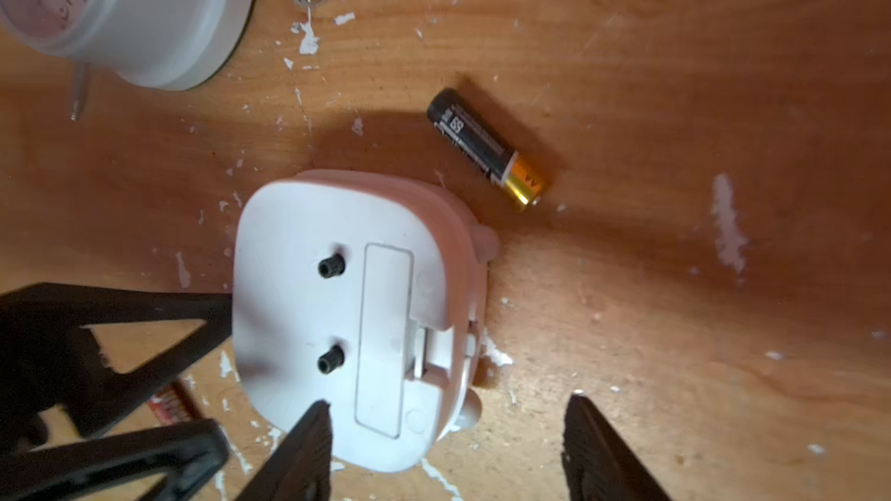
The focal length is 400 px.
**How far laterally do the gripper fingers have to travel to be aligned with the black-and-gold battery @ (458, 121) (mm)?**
right by 1 mm

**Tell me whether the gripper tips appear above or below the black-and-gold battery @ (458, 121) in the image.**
below

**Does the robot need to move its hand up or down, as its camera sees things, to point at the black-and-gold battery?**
up

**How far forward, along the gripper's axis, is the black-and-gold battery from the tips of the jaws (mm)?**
73 mm

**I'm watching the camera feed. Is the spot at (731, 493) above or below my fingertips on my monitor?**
below

